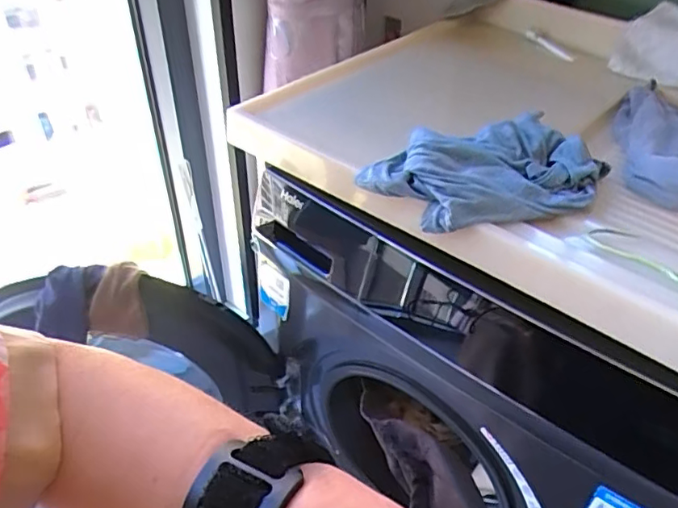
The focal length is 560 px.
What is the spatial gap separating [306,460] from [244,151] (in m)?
0.48

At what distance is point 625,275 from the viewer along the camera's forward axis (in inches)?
19.11

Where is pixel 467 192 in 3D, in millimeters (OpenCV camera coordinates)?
(118, -56, 514)

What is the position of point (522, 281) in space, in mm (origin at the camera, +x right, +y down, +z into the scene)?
(167, 25, 511)

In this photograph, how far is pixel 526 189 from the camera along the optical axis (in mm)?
547

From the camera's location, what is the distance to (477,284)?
21.22 inches

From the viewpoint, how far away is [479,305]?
0.75 meters

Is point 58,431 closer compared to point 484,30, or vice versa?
point 58,431

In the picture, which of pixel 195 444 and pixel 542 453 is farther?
pixel 542 453

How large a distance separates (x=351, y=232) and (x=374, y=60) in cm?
22.3

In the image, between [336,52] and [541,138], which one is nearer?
[541,138]

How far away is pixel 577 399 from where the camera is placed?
79.9 cm

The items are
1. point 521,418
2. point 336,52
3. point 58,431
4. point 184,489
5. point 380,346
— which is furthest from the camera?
point 336,52

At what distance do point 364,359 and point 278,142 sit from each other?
29.4 centimetres

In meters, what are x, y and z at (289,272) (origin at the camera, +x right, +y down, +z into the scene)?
(-0.061, 0.023, 0.688)

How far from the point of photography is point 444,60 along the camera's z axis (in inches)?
31.69

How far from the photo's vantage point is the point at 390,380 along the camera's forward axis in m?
0.70

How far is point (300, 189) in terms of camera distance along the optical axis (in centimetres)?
61.5

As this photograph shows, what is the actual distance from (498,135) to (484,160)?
1.78 inches

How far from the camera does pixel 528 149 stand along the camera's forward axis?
1.916ft

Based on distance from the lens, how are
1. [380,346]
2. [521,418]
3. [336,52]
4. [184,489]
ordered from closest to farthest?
1. [184,489]
2. [521,418]
3. [380,346]
4. [336,52]

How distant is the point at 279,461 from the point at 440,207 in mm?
356

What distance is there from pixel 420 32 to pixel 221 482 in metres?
0.71
